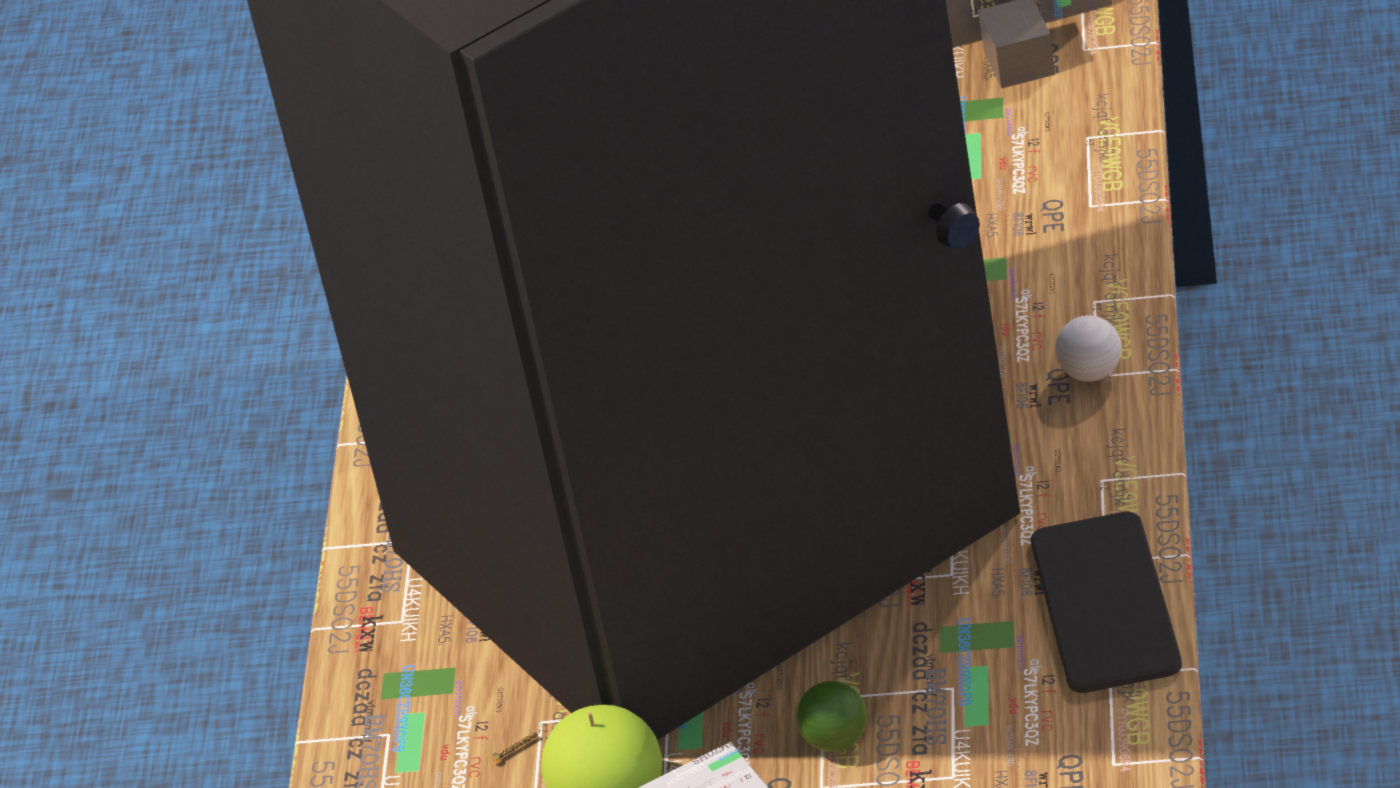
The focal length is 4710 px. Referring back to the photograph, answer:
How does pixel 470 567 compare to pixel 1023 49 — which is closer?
pixel 470 567

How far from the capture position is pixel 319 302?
4.493 m

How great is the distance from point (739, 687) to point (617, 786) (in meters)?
0.140

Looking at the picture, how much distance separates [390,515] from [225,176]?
1691 millimetres

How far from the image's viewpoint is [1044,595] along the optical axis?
292.7 centimetres

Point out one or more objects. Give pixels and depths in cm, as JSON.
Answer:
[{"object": "bolt", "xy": [511, 748], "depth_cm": 289.4}]

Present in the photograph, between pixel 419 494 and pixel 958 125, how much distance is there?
16.99 inches

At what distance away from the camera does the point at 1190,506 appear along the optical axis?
4098 millimetres

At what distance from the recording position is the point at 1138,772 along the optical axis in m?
2.806

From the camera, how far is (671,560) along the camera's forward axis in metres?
2.813

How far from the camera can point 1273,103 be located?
14.766 ft

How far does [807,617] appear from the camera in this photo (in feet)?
9.554

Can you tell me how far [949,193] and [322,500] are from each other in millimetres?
1569

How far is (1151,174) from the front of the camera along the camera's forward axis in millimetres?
3226

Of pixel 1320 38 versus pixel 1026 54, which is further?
pixel 1320 38

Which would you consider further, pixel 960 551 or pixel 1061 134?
pixel 1061 134

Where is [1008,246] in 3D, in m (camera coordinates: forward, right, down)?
(3.191, 0.209, -0.100)

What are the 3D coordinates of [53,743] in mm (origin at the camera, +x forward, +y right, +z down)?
(4091, -561, 303)
